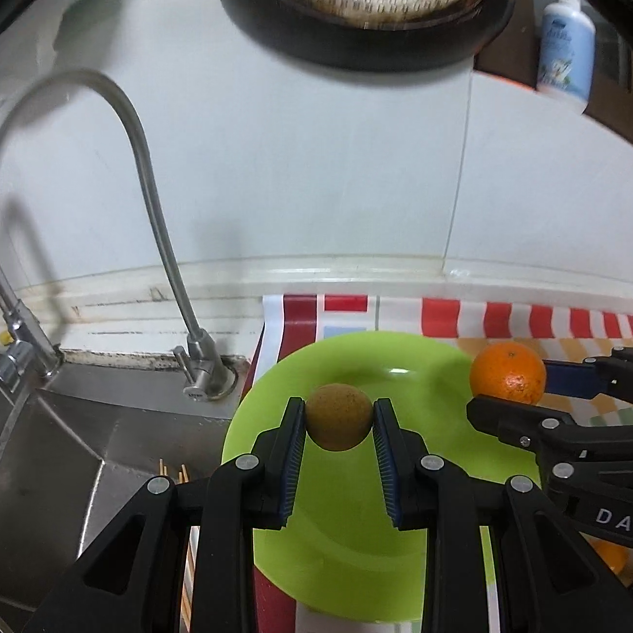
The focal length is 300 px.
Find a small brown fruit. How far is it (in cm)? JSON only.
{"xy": [338, 409], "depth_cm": 10.7}
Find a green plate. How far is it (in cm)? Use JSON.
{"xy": [338, 557], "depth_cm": 13.5}
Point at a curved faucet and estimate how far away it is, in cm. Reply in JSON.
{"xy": [211, 379], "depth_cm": 22.2}
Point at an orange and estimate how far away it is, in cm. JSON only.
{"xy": [508, 370], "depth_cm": 12.1}
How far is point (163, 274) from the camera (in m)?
0.278
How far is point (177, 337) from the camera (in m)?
0.284
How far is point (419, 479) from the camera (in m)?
0.073
